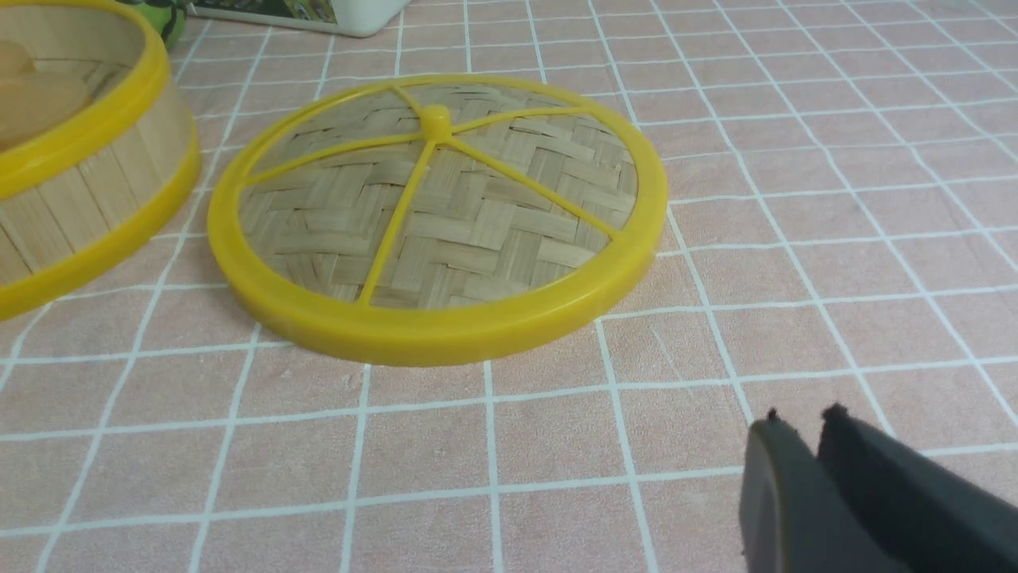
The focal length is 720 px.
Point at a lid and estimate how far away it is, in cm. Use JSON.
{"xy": [429, 201], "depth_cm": 32.1}
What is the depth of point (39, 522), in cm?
24.2
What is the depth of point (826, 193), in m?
0.371
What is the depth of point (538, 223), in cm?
31.7
